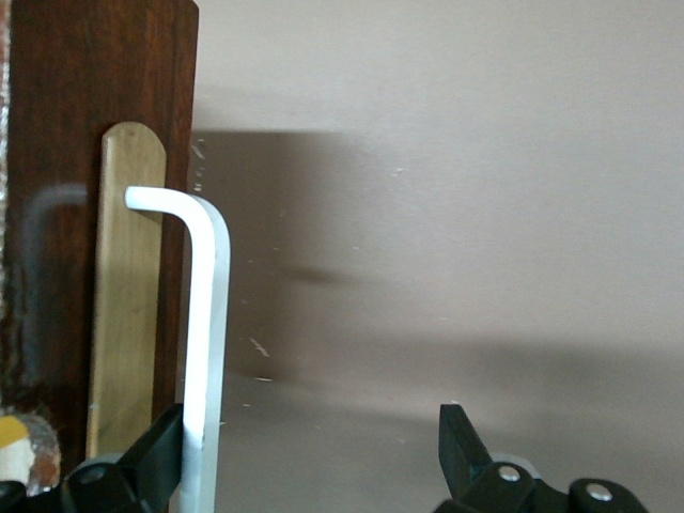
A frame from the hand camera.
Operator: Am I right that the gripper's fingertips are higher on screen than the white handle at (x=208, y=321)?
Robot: No.
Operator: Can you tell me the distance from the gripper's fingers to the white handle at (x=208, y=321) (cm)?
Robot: 6.4 centimeters away.
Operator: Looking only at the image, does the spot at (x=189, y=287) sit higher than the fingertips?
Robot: Yes.
